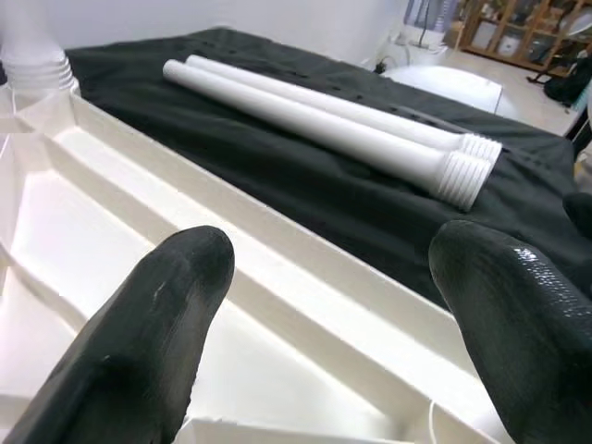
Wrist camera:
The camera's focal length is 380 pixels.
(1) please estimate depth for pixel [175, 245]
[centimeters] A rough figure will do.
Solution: 8 centimeters
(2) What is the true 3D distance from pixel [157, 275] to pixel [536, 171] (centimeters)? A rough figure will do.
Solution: 46 centimeters
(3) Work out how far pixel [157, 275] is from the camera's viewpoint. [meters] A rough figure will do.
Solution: 0.07 meters
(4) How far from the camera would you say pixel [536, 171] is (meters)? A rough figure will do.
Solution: 0.41 meters
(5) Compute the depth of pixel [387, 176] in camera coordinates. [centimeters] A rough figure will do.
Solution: 36 centimeters
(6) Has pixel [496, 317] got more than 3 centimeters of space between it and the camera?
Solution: yes
